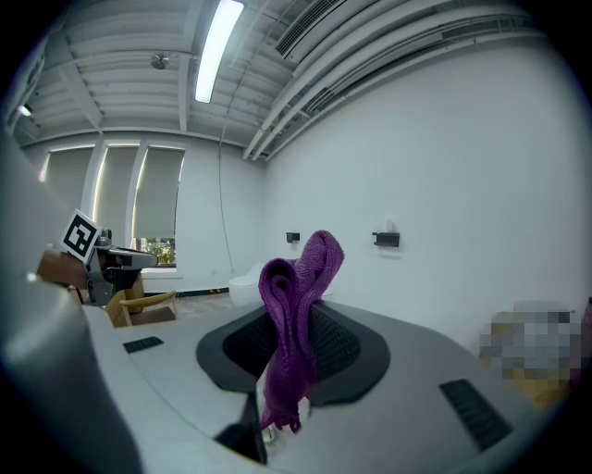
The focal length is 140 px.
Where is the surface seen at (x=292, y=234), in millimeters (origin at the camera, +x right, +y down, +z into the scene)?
(-71, 1, 1697)

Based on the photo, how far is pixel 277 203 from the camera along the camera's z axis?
2150mm

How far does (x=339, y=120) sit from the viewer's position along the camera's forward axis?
1.18 m

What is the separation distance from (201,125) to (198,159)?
592 mm

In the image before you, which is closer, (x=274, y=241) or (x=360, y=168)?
(x=360, y=168)

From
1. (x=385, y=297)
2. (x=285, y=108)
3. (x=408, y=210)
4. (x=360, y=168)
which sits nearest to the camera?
(x=408, y=210)

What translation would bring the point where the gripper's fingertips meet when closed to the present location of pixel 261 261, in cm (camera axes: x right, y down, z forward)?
(-70.8, 46.4, 249.4)

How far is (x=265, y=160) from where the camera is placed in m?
2.51

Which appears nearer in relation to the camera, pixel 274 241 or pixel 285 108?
pixel 285 108

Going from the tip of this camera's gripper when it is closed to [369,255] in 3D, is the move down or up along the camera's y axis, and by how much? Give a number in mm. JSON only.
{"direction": "down", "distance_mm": 112}

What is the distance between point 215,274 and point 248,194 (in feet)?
5.03

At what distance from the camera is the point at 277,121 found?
5.199 feet

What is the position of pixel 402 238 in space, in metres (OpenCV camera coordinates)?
(0.699, 0.026, 0.811)

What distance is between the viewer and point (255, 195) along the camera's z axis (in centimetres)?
252.3

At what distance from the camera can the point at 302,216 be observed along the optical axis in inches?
66.11

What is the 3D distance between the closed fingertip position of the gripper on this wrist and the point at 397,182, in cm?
108.0

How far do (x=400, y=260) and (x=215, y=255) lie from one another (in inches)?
97.90

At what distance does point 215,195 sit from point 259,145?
1.16 m

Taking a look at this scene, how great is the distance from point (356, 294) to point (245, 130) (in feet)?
9.56

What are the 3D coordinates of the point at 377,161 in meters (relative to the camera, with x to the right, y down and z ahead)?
(0.612, -0.565, 0.924)

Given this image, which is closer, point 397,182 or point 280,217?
point 397,182

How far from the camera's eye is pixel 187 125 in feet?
5.04

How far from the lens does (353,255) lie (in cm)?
111.9

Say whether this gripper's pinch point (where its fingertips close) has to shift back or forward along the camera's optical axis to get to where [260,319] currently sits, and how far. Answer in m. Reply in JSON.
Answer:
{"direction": "back", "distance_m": 0.031}

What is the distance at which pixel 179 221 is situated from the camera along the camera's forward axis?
1.81 meters

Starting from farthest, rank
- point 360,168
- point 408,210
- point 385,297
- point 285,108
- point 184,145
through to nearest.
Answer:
point 184,145 → point 285,108 → point 360,168 → point 385,297 → point 408,210

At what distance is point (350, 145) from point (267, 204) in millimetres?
1706
